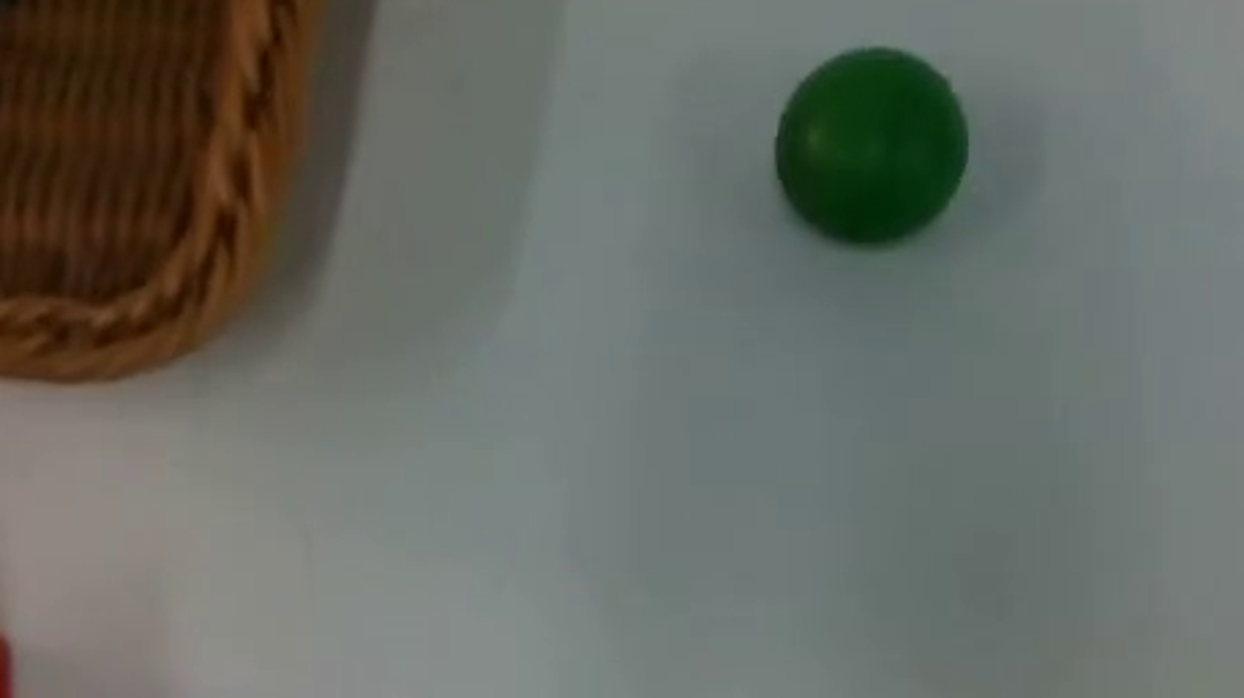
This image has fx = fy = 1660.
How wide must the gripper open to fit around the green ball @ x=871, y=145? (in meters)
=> That'd be about 0.043 meters.
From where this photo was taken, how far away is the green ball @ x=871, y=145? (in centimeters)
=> Roughly 37.0 centimeters.
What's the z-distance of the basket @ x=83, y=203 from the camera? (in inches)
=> About 15.4 inches from the camera.
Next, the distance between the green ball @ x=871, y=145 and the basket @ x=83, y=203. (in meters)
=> Straight line: 0.184 meters.
